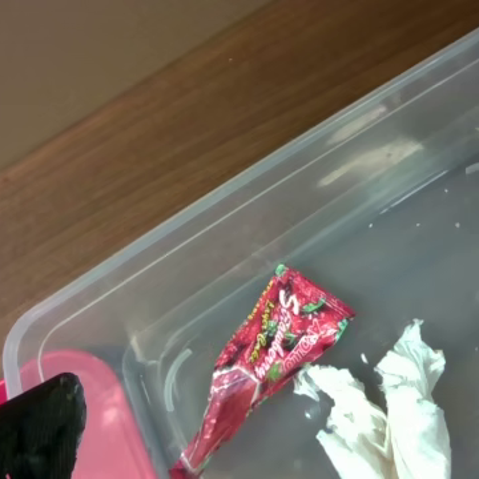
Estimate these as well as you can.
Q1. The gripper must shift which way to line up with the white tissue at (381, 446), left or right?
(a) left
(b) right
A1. b

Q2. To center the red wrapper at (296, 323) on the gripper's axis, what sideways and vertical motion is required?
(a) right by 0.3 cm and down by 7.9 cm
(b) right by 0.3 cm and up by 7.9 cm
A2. a

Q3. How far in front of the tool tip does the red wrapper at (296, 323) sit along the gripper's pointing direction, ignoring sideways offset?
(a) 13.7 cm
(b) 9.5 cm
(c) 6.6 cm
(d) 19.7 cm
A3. a

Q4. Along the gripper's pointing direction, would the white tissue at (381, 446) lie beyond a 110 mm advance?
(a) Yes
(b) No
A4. b

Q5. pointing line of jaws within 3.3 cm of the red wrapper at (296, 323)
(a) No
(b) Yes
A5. a

